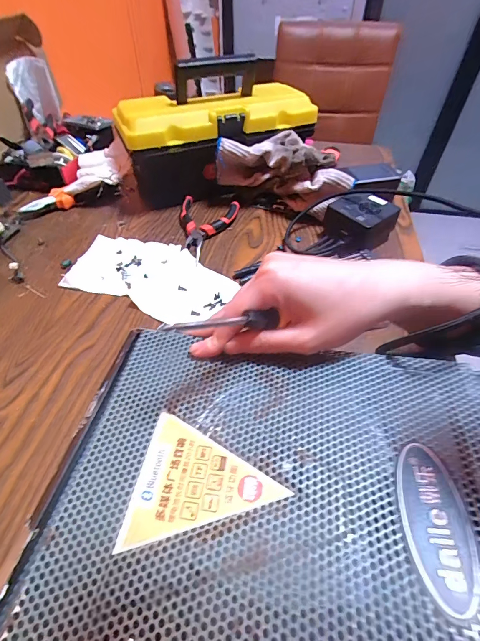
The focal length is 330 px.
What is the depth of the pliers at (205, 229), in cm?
49.5
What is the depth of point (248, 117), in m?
0.47
